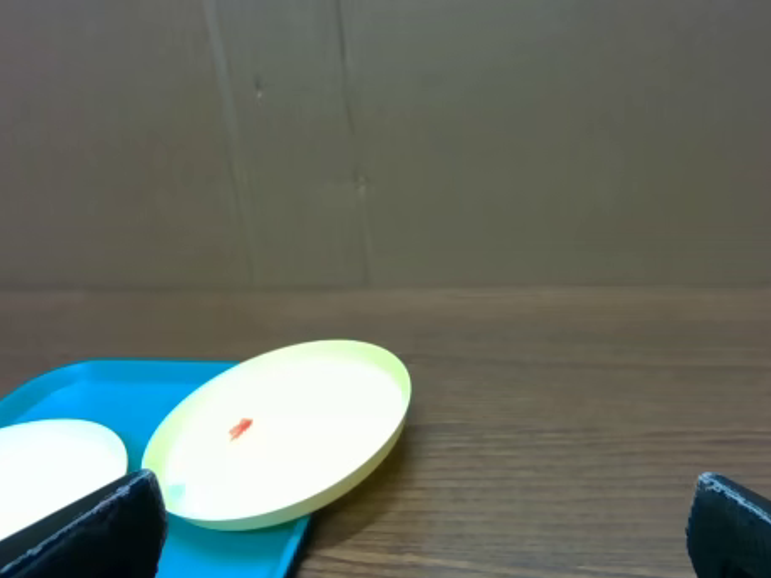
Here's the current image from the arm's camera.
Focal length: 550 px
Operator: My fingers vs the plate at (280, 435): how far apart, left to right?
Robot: left: 0.104m
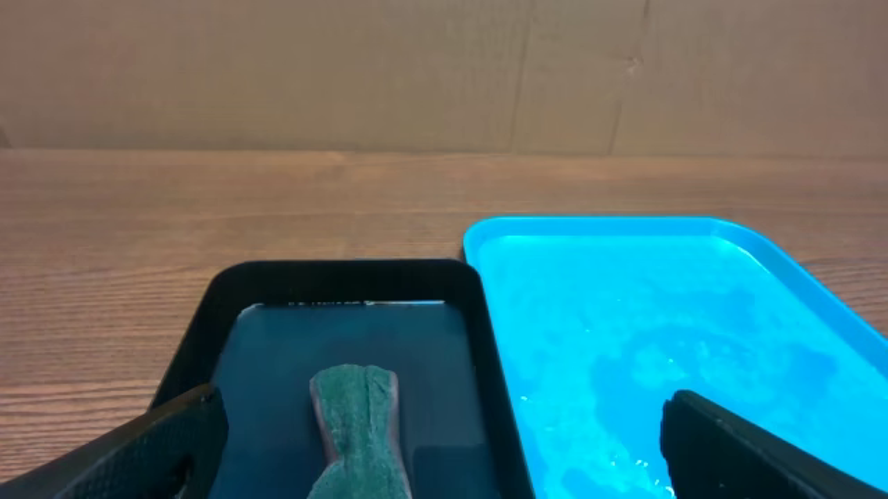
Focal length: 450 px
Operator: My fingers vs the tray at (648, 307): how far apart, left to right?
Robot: right: 0.166m
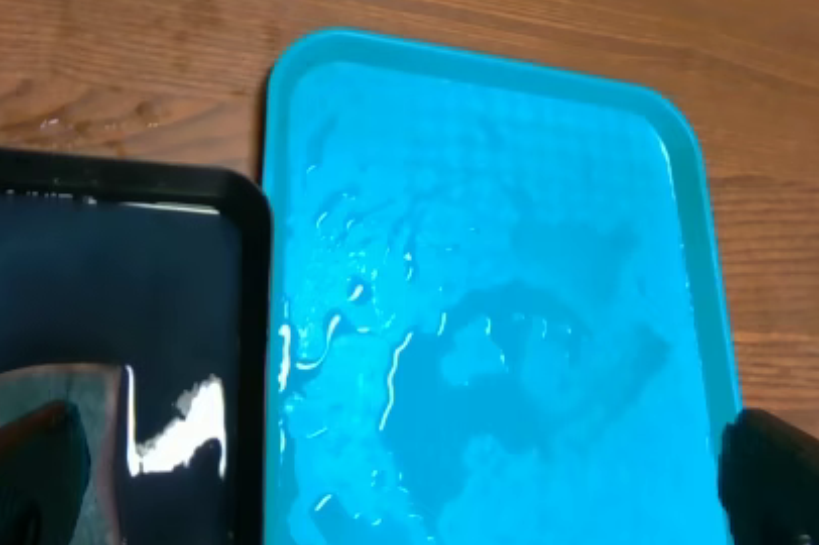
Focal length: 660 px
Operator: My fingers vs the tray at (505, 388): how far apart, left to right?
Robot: right: 0.056m
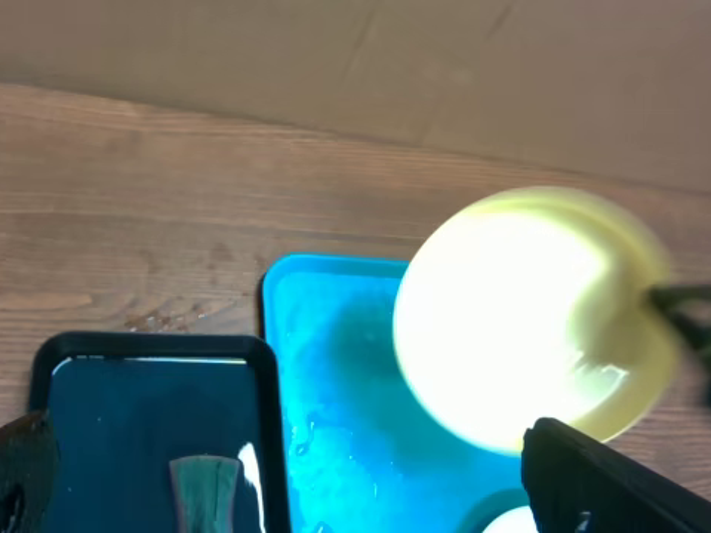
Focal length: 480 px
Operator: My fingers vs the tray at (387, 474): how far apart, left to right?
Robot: right: 0.084m
